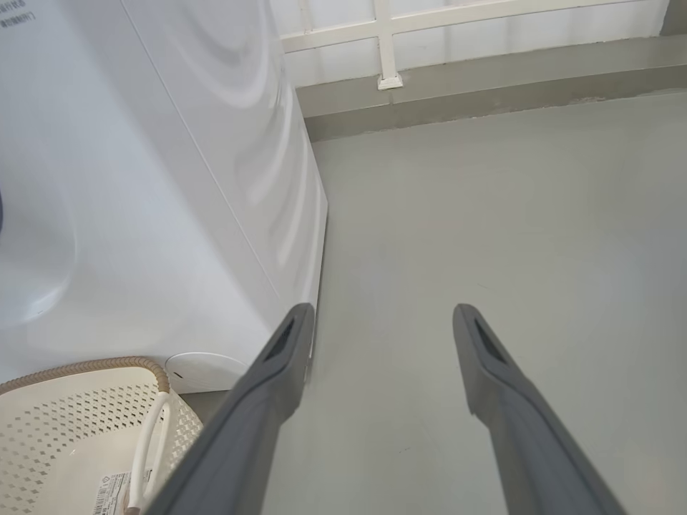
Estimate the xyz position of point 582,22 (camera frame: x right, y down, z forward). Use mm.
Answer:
(681, -672, 924)

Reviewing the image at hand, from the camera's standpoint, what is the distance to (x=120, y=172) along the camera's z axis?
0.24 meters

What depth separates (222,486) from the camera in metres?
0.06

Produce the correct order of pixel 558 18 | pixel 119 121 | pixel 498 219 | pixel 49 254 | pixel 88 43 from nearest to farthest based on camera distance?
1. pixel 88 43
2. pixel 119 121
3. pixel 49 254
4. pixel 498 219
5. pixel 558 18

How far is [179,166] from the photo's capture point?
256 millimetres

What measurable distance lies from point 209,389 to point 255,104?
370 mm

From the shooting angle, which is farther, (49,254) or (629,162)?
(629,162)

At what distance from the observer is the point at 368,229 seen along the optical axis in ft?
2.27

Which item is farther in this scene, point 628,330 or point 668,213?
point 668,213

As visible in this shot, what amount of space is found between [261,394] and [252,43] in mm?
447

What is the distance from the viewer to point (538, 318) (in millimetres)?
479

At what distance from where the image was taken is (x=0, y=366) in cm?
45.9

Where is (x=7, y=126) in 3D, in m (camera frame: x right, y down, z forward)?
(-0.221, -0.086, 0.240)

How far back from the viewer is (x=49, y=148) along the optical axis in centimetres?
23.6

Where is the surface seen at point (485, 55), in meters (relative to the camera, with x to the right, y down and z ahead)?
(0.423, -0.602, 1.003)

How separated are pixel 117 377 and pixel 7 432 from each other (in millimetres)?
172

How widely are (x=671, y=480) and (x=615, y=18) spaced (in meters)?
1.17

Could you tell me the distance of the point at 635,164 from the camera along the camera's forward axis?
644mm

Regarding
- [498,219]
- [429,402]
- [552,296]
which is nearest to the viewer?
[429,402]

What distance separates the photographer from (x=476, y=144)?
0.81m

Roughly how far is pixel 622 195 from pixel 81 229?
2.570ft

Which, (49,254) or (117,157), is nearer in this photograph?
(117,157)

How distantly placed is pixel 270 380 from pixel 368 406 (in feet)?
1.36
